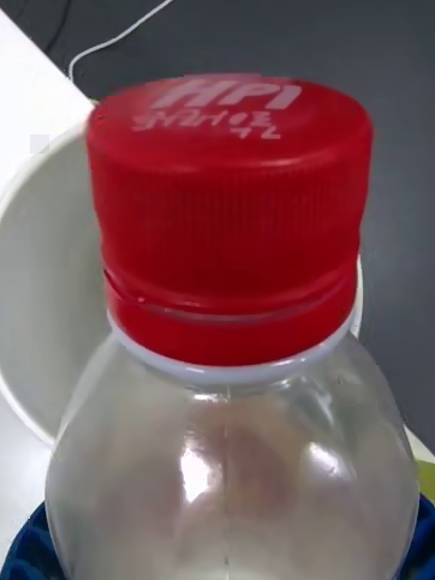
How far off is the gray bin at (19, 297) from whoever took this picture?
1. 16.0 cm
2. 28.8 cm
2
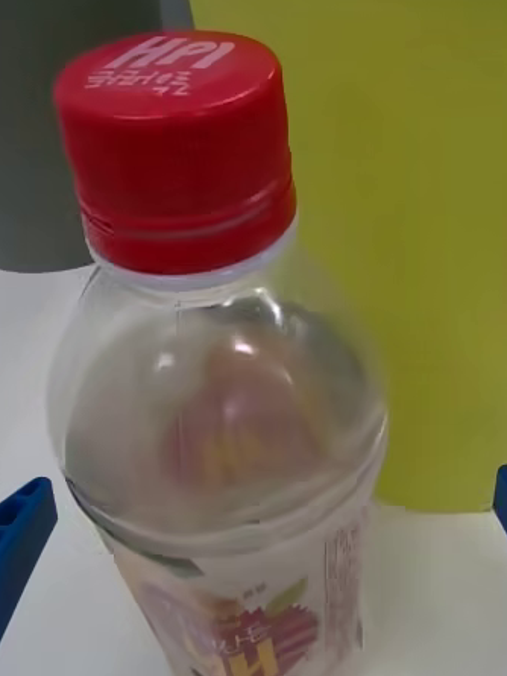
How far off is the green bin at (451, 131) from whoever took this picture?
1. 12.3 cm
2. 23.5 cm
1
